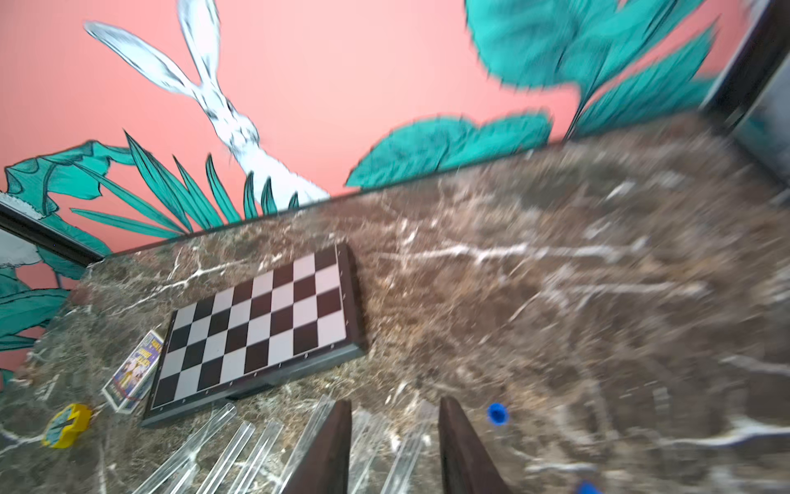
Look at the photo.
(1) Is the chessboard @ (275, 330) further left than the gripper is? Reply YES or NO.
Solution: YES
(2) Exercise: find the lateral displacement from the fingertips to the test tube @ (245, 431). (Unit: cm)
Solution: To line the gripper up with the test tube @ (245, 431), it needs to move 16.6cm to the left.
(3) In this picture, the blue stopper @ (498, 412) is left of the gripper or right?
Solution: The side of the gripper that the blue stopper @ (498, 412) is on is the right.
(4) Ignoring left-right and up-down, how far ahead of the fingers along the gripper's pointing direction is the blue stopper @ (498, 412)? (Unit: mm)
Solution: The axial distance from the jaws to the blue stopper @ (498, 412) is 96mm.
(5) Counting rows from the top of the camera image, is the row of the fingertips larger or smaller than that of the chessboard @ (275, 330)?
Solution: The row number is larger for the fingertips.
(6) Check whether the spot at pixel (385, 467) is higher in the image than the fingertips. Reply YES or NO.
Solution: NO.
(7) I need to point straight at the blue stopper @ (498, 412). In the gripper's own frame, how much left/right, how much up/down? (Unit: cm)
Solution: The in-plane displacement from the gripper axis to the blue stopper @ (498, 412) amounts to 9.2cm to the right and 13.5cm down.
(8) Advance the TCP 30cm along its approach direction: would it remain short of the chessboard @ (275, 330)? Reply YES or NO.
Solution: NO
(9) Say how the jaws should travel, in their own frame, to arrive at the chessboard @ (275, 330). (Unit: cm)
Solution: In the end effector's own frame, reaching the chessboard @ (275, 330) takes a move of 14.2cm to the left, 13.9cm down and 19.7cm forward.
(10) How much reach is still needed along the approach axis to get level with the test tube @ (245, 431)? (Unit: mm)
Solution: Along the gripper's pointing direction, the test tube @ (245, 431) lies ahead of the fingertips by 132mm.
